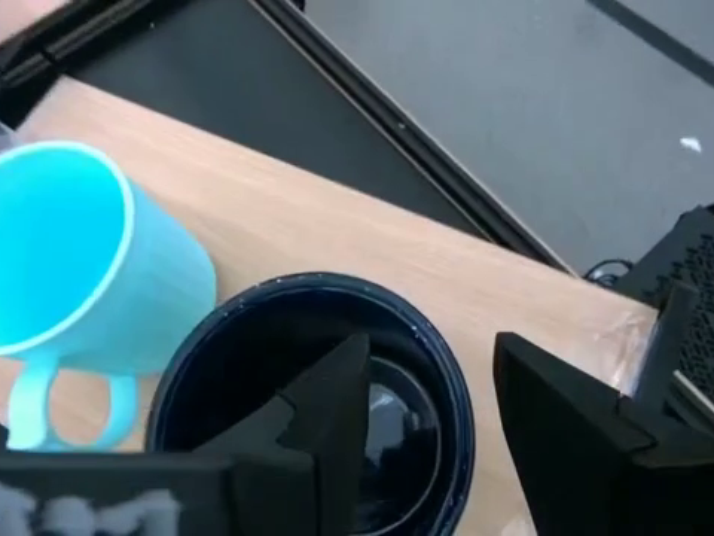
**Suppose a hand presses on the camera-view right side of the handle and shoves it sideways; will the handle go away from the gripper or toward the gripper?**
away from the gripper

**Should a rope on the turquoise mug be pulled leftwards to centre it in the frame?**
no

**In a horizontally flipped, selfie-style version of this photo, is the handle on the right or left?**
right

